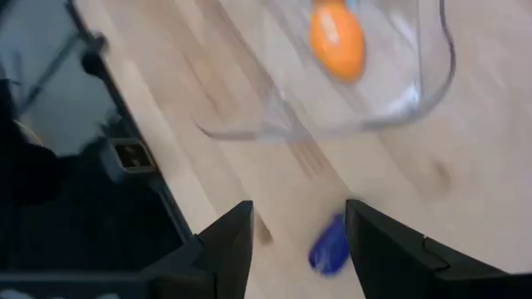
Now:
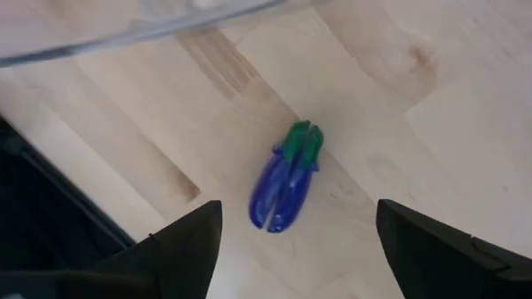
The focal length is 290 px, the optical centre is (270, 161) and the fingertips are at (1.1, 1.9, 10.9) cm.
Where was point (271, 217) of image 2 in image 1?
[324, 265]
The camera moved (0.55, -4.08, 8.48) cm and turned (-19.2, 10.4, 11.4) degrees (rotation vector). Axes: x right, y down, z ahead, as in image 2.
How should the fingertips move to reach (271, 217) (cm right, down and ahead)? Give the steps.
In image 1: (324, 265)
Lens distortion: small
Corrected for the turn = (324, 265) rotated by (19.2, -10.4, -11.4) degrees = (278, 156)
Disparity in y = 156 - 217 = -61 px
Pixels from centre = 156 - 161 = -5 px
Depth = (focal length * move down - pixels from centre * move ahead) / disparity = (290 * (-4.08) - (-5) * 8.48) / (-61) = (-1183.2 - (-42.4)) / (-61) = -1140.8 / (-61) = 18.7 cm
Right of the camera = (x - centre x) * depth / focal length = (271 - 270) * 18.7 / 290 = 0.1 cm
Down from the camera = (y - centre y) * depth / focal length = (217 - 161) * 18.7 / 290 = 3.6 cm
Offset = (right, down, depth) - fingertips = (0.1, 3.6, 18.7) - (1.1, 1.9, 10.9) = (-1.0, 1.7, 7.8) cm
Between the fingers? no
